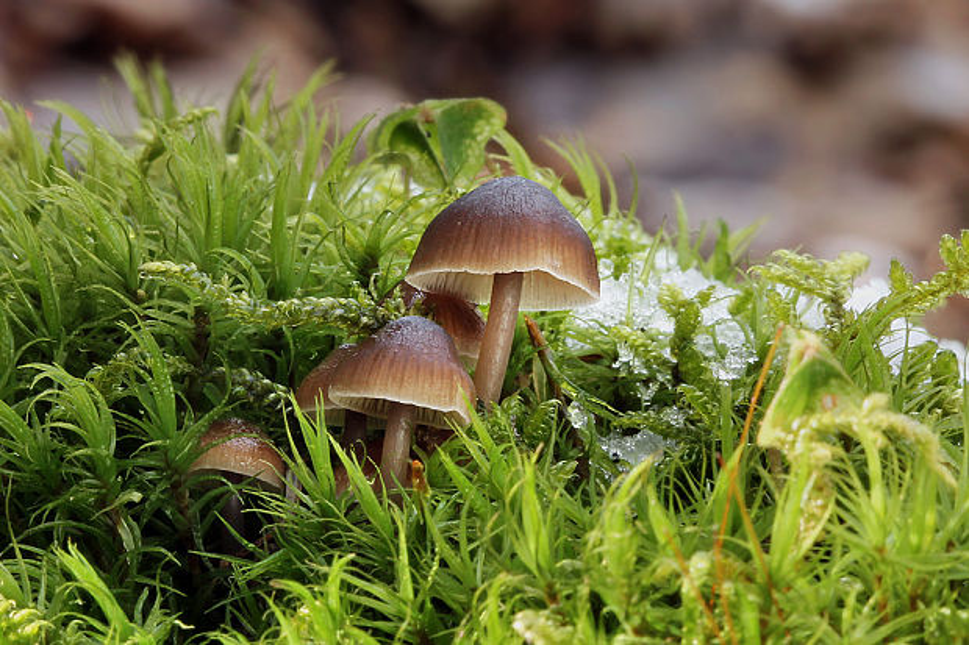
Prompt: How much distance separates the camera from the mushroom stem at pixel 497,336 (inches)? No need to be exact. Spell it out.
Response: Six inches.

Prompt: Pixel 902,531 nearer to the lens than the mushroom cluster at pixel 421,349? Reply YES or NO.
Response: YES.

Prompt: Work out how far the mushroom at pixel 505,263 is from the camera's viewpoint. I need it in inches. No need to be exact. Spell it out.
Response: Six inches.

